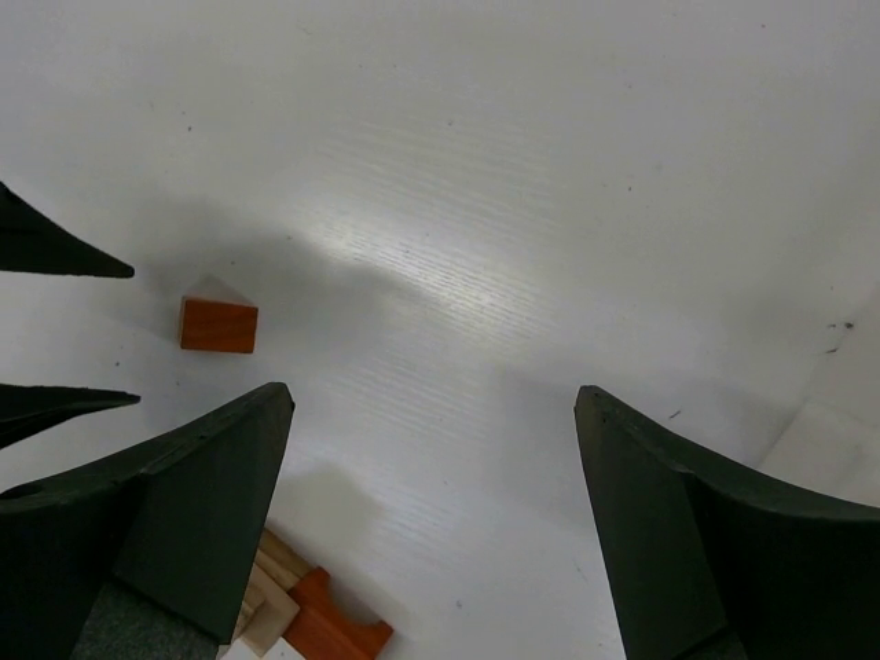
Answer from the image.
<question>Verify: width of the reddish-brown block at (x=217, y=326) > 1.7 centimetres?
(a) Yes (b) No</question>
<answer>a</answer>
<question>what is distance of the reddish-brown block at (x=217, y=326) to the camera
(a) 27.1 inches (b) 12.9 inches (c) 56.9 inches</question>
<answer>b</answer>
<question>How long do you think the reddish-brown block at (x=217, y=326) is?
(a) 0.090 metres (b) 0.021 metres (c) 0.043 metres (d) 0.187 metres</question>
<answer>c</answer>
